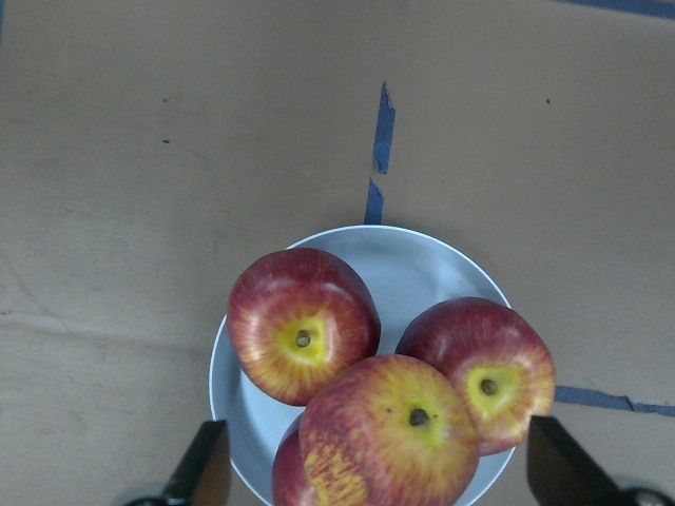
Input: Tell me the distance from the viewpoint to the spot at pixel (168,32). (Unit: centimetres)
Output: Roughly 28.8 centimetres.
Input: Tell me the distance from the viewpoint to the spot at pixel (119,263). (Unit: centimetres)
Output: Roughly 29.5 centimetres.
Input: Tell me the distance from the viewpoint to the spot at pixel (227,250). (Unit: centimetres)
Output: Roughly 29.5 centimetres.
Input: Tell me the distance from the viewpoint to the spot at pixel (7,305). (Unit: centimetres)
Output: Roughly 29.6 centimetres.
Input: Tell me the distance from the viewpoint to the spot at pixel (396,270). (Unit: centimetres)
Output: Roughly 28.9 centimetres.
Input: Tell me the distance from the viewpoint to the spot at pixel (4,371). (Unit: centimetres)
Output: Roughly 29.8 centimetres.
